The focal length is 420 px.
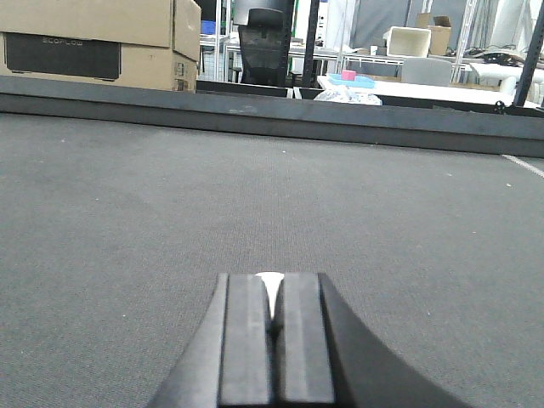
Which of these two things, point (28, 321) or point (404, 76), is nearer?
point (28, 321)

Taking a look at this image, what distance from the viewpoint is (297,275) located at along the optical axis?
0.108 meters

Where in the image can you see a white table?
(417, 89)

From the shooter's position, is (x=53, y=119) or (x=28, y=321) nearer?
(x=28, y=321)

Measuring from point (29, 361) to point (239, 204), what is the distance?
1.047ft

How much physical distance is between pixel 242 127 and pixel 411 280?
0.575 metres

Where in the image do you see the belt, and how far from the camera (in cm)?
[170,195], 56.8 cm

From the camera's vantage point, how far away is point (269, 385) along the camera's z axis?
7.7cm

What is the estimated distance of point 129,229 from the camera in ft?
1.544

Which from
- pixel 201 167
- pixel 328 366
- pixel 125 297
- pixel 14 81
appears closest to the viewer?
pixel 328 366

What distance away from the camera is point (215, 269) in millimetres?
409

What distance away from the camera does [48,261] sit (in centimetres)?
40.0

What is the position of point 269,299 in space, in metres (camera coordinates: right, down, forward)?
(-0.001, 0.026, 0.099)

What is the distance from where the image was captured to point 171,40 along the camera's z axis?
0.889 m

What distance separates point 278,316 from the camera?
0.310ft

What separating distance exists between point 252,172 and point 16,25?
609 millimetres

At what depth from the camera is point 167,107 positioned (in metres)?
0.901

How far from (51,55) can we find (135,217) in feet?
1.911

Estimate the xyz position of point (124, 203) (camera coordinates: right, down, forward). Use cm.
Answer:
(-18.7, 1.7, 53.6)
